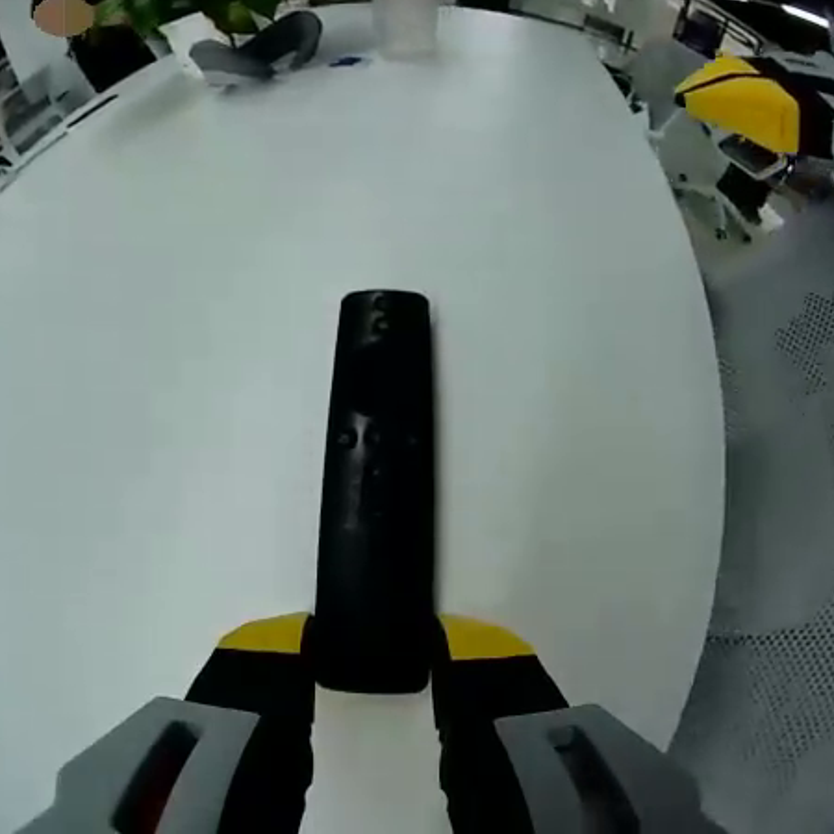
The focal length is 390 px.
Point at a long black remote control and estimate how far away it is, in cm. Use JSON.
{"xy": [373, 625], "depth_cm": 10.4}
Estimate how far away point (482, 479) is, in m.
0.141
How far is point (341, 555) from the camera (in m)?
0.115
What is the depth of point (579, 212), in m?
0.201
